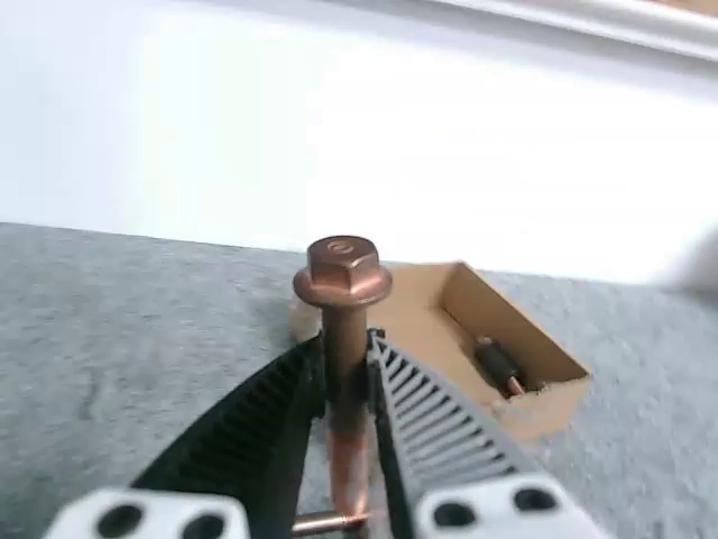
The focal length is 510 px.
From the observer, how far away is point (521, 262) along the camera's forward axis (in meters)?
0.541

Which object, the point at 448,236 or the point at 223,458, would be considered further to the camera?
the point at 448,236

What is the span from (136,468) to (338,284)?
0.674 ft

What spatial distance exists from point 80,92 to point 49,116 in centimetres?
3.1

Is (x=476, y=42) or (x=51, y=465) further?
(x=476, y=42)

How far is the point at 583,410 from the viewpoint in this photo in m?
0.371

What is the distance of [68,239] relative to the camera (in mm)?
421

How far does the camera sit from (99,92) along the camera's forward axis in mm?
387

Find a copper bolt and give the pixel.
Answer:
(342, 275)

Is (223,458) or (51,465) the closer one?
(223,458)

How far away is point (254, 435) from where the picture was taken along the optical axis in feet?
0.308

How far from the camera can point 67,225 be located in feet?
1.425

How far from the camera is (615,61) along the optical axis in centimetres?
44.2

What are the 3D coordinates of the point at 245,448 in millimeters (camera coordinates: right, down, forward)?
(-20, 32, 90)

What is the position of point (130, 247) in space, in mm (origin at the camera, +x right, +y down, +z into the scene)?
(-194, -19, 431)

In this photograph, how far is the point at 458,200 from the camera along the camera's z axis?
489 mm

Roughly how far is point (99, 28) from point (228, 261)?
198 mm

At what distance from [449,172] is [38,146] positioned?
343mm
